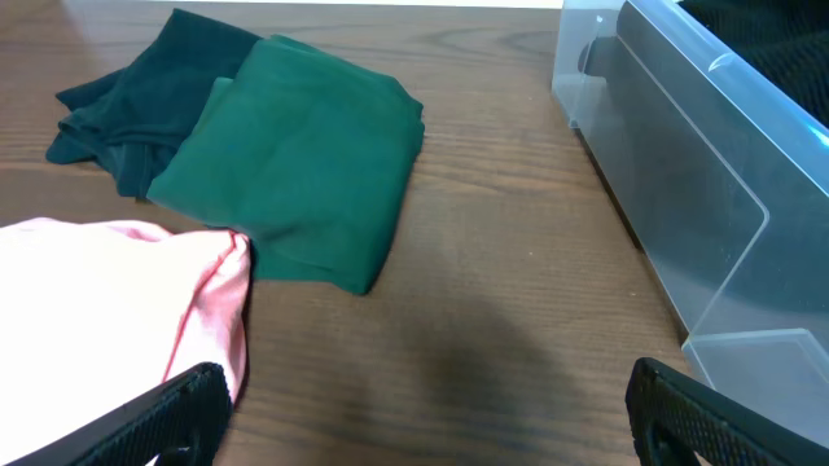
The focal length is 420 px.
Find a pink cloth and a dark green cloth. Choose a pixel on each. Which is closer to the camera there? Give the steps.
Pink cloth: pixel (122, 291), depth: about 20.1 cm
Dark green cloth: pixel (289, 168), depth: about 23.8 cm
Depths: 20.1 < 23.8
Answer: pink cloth
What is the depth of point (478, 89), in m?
0.41
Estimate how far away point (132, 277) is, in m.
0.21
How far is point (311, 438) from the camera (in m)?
0.20
